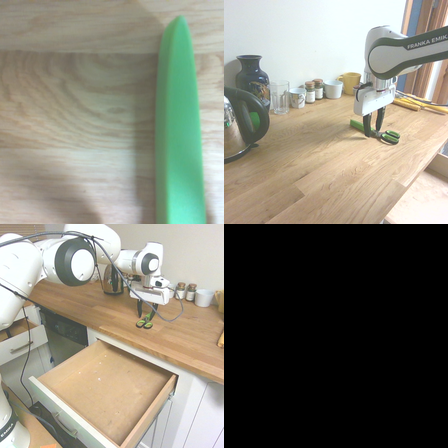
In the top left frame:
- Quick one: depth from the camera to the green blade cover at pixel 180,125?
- The z-distance from the camera to the green blade cover at pixel 180,125 is 5.0 inches.
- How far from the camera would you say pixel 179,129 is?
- The depth at pixel 179,129 is 5.0 inches.
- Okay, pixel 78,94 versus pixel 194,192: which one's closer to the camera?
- Checking pixel 78,94 against pixel 194,192, the one with less depth is pixel 194,192.
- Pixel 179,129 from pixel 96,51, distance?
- The Euclidean distance from pixel 179,129 to pixel 96,51 measures 2.3 inches.
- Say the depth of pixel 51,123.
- In this image, the depth of pixel 51,123 is roughly 5.7 inches.
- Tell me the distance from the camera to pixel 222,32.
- From the lens, pixel 222,32 is about 5.7 inches away.
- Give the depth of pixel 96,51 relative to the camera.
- By my estimate, pixel 96,51 is 5.7 inches from the camera.
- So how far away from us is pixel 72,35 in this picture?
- The distance from the camera to pixel 72,35 comes out to 5.7 inches.
